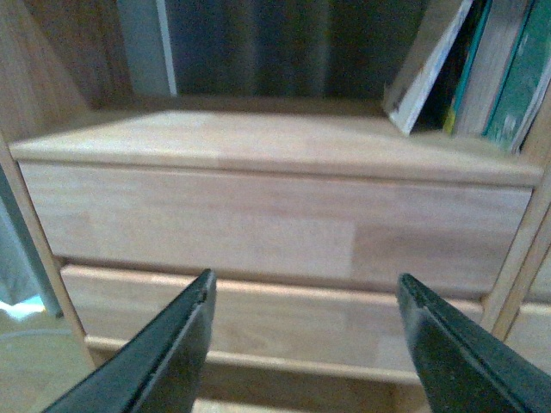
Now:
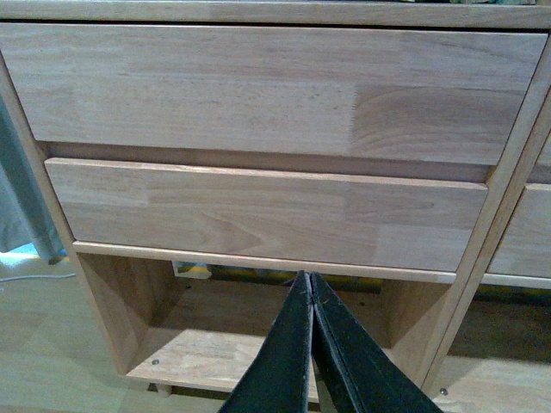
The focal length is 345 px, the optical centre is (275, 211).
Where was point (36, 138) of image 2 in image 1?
[53, 252]
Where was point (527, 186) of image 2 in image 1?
[521, 308]
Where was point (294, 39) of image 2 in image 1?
[296, 187]
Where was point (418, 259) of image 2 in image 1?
hidden
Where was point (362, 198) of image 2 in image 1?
[363, 314]
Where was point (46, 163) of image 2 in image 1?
[62, 272]
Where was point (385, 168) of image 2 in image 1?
[384, 287]
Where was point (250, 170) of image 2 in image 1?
[256, 286]
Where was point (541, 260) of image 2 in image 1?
[540, 369]
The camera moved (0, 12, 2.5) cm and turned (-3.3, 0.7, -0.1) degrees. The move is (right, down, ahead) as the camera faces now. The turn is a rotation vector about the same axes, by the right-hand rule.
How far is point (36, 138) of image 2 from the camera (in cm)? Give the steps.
In image 1: (53, 252)
Lens distortion: small
With the camera's turn undone = (53, 252) rotated by (3.3, -0.7, 0.1) degrees = (48, 232)
Shift in y = 232 − 138 = 94 px
Pixels from centre = 232 − 211 = 21 px
Depth = (focal length × move down − pixels from centre × move ahead) ÷ shift = (345 × 12 − 21 × 2.5) ÷ 94 = (4140 − 52.5) ÷ 94 = 4087.5 ÷ 94 = 43.5 cm
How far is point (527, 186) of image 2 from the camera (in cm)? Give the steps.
In image 1: (521, 308)
Lens distortion: small
With the camera's turn undone = (521, 308) rotated by (3.3, -0.7, 0.1) degrees = (511, 287)
Shift in y = 287 − 186 = 101 px
Pixels from centre = 287 − 211 = 76 px
Depth = (focal length × move down − pixels from centre × move ahead) ÷ shift = (345 × 12 − 76 × 2.5) ÷ 101 = (4140 − 190) ÷ 101 = 3950 ÷ 101 = 39.1 cm
